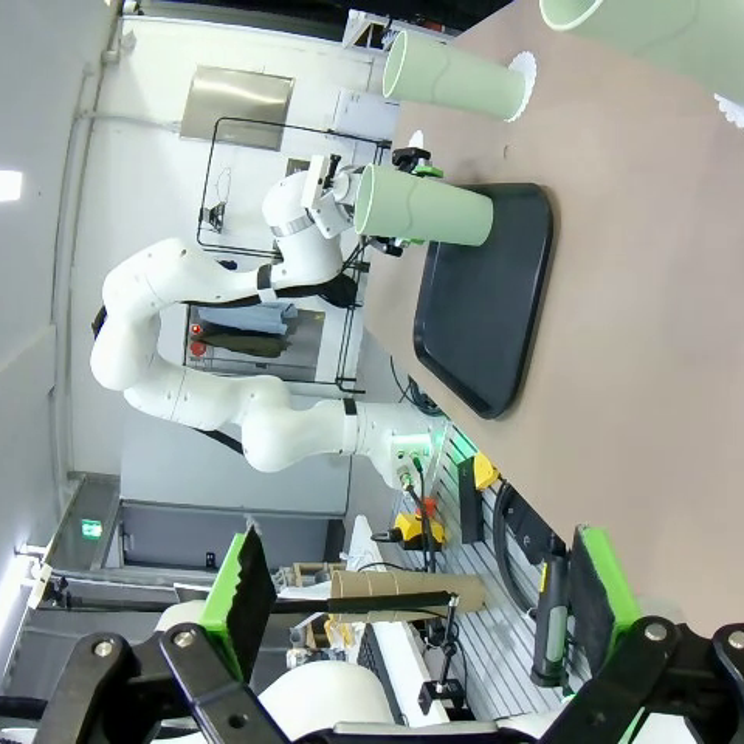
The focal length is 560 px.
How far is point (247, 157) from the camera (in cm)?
397.8
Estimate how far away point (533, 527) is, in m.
0.761
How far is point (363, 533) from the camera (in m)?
1.412
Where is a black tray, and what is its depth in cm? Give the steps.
Location: (482, 293)
Opposite edges: (459, 396), (502, 185)
Size in pixels = sqrt((502 - 459)^2 + (396 - 185)^2) = 215 px
True size: about 26.3 cm
Depth = focal length * true size / size in pixels = 560 * 26.3 / 215 = 68.5 cm
